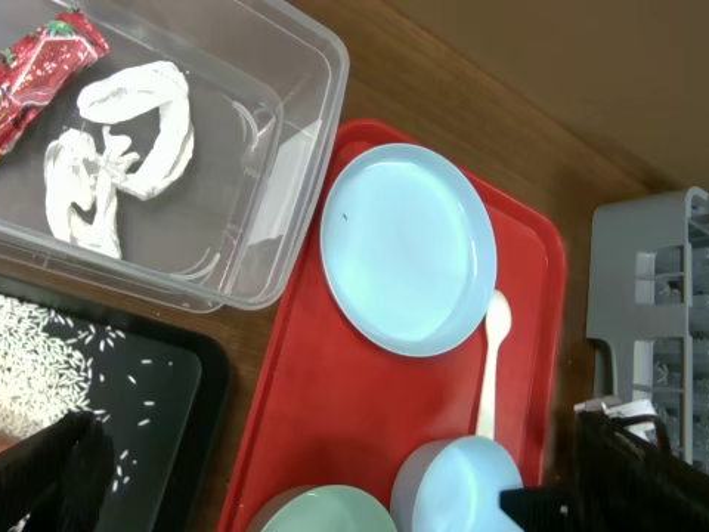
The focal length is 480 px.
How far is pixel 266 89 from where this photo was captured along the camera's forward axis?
371 mm

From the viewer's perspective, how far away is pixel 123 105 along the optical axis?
1.015 ft

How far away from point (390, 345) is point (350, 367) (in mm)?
39

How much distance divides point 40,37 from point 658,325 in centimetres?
56.7

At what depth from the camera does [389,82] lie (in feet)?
1.478

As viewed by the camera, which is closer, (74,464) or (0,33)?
(74,464)

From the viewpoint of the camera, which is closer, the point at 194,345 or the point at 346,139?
the point at 194,345

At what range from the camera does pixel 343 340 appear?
15.24 inches

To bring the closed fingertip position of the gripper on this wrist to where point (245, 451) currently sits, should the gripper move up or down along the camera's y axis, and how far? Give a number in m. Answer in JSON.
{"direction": "down", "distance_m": 0.095}

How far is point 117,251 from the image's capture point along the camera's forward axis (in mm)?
300

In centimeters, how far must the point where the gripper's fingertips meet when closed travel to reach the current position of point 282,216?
21.2

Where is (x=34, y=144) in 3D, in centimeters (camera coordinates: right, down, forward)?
(-20.2, -7.7, 29.4)

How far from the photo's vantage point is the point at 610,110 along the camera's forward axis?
1.769ft

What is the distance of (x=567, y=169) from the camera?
56.6 cm

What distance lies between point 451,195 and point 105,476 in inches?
16.04

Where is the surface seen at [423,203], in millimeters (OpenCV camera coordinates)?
(63, -58, 446)

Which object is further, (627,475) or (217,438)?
(217,438)

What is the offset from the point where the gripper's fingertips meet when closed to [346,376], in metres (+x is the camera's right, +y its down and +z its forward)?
(-0.003, 0.054, 0.289)

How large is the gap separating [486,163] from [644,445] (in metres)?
0.453

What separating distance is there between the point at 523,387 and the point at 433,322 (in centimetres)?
12.9

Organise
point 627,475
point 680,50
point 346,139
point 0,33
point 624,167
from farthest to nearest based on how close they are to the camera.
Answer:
point 624,167, point 680,50, point 346,139, point 0,33, point 627,475

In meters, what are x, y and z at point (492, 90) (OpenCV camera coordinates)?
(0.148, -0.189, 0.521)

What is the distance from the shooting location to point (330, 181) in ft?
1.319

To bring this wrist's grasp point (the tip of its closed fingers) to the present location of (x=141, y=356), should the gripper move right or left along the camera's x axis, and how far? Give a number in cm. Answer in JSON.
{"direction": "left", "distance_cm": 13.7}

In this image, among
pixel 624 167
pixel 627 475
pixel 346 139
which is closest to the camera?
pixel 627 475

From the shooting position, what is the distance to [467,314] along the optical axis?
0.444m
